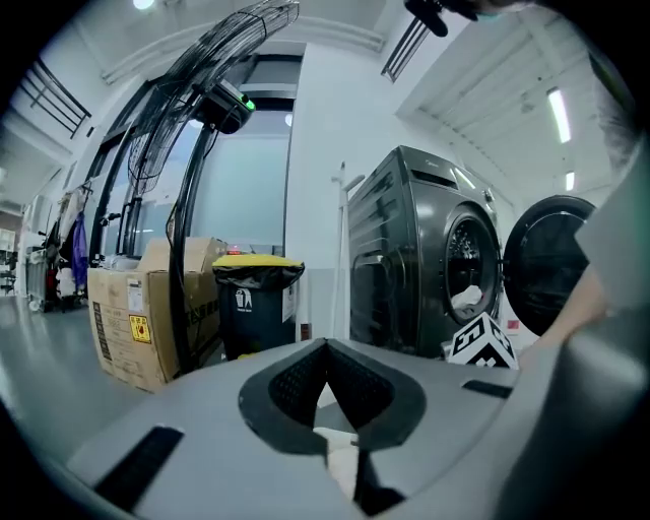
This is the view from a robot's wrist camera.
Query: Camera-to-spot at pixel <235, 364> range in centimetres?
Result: 7 cm
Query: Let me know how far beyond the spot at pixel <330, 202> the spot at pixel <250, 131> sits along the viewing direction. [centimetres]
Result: 26 cm
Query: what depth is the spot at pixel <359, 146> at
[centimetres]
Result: 120 cm
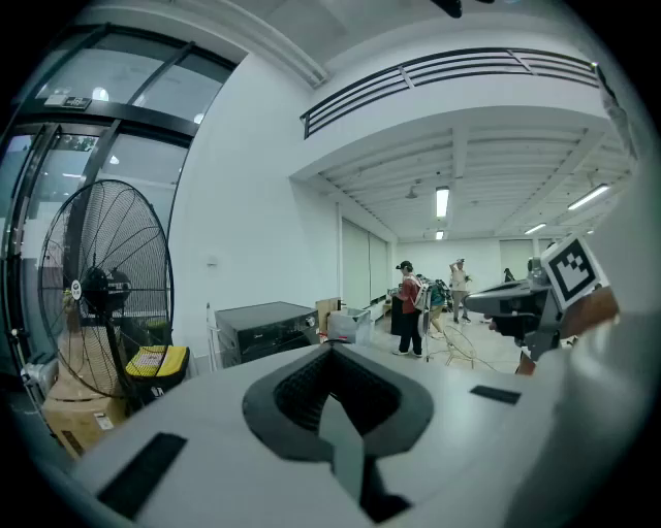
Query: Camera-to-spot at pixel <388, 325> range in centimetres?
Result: 384 cm
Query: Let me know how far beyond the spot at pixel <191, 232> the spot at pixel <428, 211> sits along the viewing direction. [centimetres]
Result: 233 cm
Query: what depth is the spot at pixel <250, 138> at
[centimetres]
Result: 140 cm
